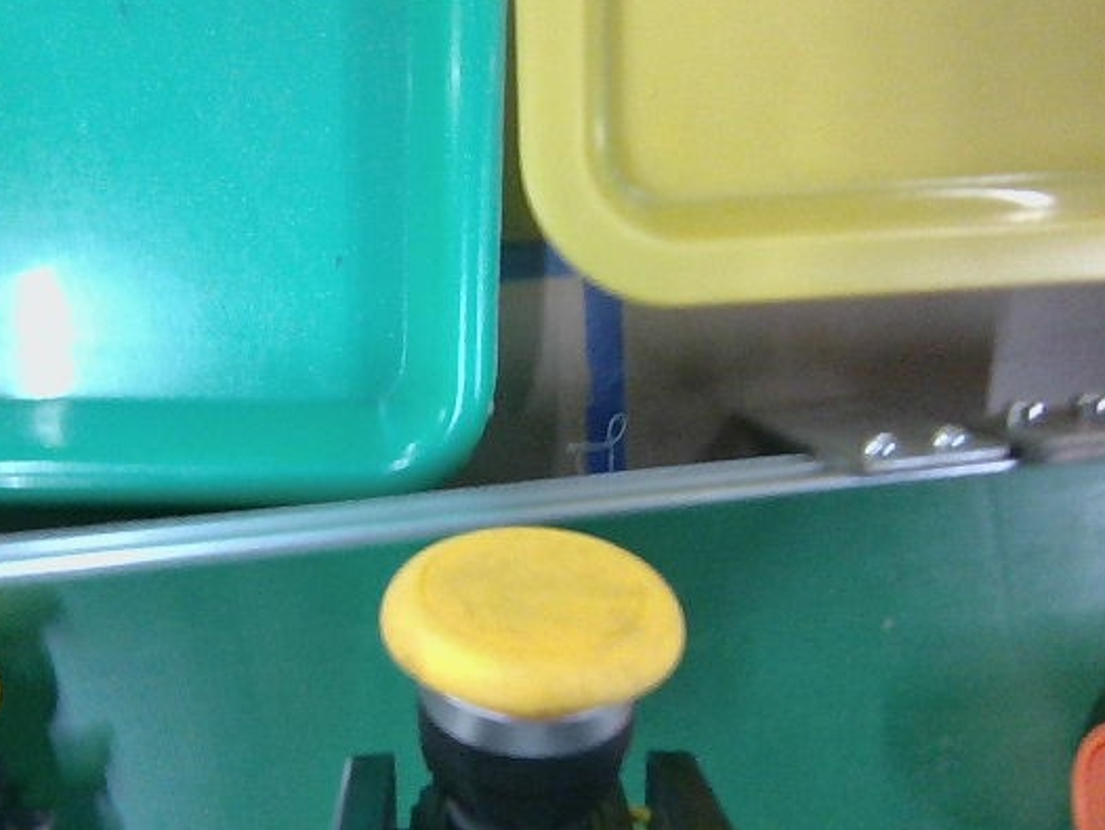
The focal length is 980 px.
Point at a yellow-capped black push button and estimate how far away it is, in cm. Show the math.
Location: (530, 623)
Edges: (383, 623), (683, 623)
Size in pixels = 683 - 383 = 300 px
Actual size ≈ 3.7 cm
Distance from the camera = focal length * actual size / size in pixels = 980 * 3.7 / 300 = 12.1 cm
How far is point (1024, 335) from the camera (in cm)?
25.7
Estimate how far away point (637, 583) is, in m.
0.12
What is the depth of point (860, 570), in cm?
19.0
